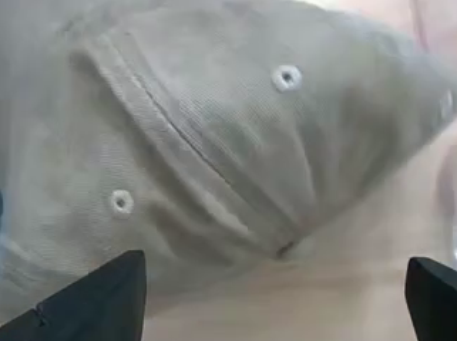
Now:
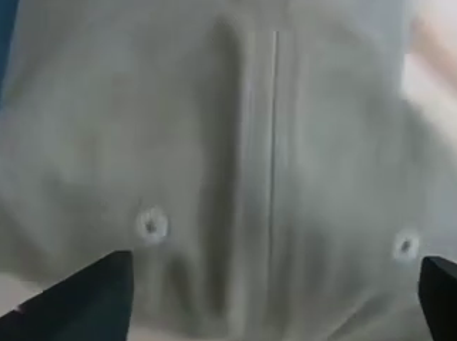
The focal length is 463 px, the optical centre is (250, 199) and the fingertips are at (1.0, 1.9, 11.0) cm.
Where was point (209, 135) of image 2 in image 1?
[108, 116]
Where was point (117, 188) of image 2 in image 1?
[84, 197]
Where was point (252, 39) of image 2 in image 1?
[94, 49]
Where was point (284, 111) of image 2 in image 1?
[139, 64]
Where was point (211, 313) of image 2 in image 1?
[206, 227]
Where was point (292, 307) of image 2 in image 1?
[258, 183]
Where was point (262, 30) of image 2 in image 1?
[97, 40]
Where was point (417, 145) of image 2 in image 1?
[250, 16]
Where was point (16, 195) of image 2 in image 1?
[38, 254]
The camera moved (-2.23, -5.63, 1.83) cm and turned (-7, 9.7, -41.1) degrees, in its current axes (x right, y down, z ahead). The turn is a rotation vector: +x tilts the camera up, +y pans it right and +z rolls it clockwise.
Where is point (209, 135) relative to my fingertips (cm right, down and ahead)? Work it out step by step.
In image 1: (108, 116)
Lens distortion: small
With the camera's turn undone = (108, 116) rotated by (7, -9.7, 41.1) degrees = (138, -56)
Parallax in y = -56 - 135 = -191 px
Pixels from centre = -56 - 199 = -255 px
Depth = (focal length × move down - pixels from centre × move ahead) / parallax = (463 × (-5.63) - (-255) × 1.83) / (-191) = (-2606.69 - (-466.65)) / (-191) = -2140.04 / (-191) = 11.2 cm
Right of the camera = (x - centre x) × depth / focal length = (209 - 250) × 11.2 / 463 = -1.0 cm
Down from the camera = (y - centre y) × depth / focal length = (135 - 199) × 11.2 / 463 = -1.5 cm
Offset = (right, down, depth) - fingertips = (-1.0, -1.5, 11.2) - (1.0, 1.9, 11.0) = (-2.0, -3.4, 0.2) cm
Between the fingers? no
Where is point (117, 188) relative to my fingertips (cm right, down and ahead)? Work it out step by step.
In image 1: (84, 197)
Lens distortion: small
With the camera's turn undone = (84, 197) rotated by (7, -9.7, 41.1) degrees = (59, -6)
Parallax in y = -6 - 188 = -194 px
Pixels from centre = -6 - 199 = -205 px
Depth = (focal length × move down - pixels from centre × move ahead) / parallax = (463 × (-5.63) - (-205) × 1.83) / (-194) = (-2606.69 - (-375.15)) / (-194) = -2231.54 / (-194) = 11.5 cm
Right of the camera = (x - centre x) × depth / focal length = (117 - 250) × 11.5 / 463 = -3.3 cm
Down from the camera = (y - centre y) × depth / focal length = (188 - 199) × 11.5 / 463 = -0.3 cm
Offset = (right, down, depth) - fingertips = (-3.3, -0.3, 11.5) - (1.0, 1.9, 11.0) = (-4.3, -2.2, 0.5) cm
Between the fingers? no
